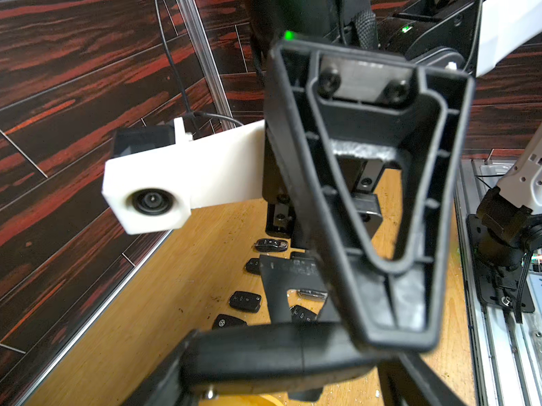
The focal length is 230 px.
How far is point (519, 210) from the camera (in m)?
0.343
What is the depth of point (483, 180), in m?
0.566
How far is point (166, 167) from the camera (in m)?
0.105
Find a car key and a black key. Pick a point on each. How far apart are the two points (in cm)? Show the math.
Car key: at (265, 245), depth ≈ 54.2 cm
Black key: at (244, 301), depth ≈ 46.0 cm
Difference in the image plane ≈ 9.8 cm
Depth difference = 54.2 - 46.0 = 8.2 cm
Total distance = sqrt(difference in the image plane^2 + depth difference^2) = sqrt(9.8^2 + 8.2^2) = 12.8 cm
